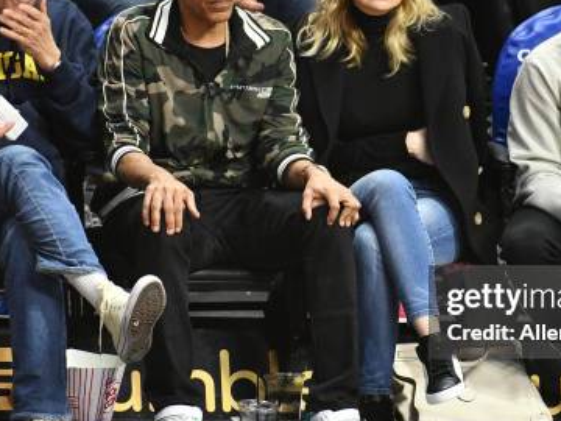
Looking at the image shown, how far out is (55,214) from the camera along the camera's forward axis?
10.0 meters

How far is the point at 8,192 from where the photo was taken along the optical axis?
10187 mm

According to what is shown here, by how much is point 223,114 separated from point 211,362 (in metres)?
0.84

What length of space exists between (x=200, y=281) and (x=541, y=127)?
138cm

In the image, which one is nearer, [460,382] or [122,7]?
[460,382]

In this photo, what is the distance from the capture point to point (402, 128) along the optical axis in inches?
448

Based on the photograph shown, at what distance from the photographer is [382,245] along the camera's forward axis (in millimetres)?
10520

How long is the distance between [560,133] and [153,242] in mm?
1834

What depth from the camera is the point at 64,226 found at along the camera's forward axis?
10020mm

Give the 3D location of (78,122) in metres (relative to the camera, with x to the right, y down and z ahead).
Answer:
(-0.62, -0.27, 10.83)

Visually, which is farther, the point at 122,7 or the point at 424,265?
the point at 122,7

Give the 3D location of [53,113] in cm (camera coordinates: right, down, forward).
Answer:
(-69, -30, 1082)

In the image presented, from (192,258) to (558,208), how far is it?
1293mm

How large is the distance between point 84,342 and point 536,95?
1708 mm

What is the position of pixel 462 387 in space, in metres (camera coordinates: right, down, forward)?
(0.55, 0.54, 10.67)

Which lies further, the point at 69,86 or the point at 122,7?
the point at 122,7

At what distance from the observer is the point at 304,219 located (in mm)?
10391

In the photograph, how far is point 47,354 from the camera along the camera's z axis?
9998mm

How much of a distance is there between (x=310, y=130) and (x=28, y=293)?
161 cm

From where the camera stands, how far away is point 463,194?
11.1 metres

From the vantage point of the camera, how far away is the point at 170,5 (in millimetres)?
10929
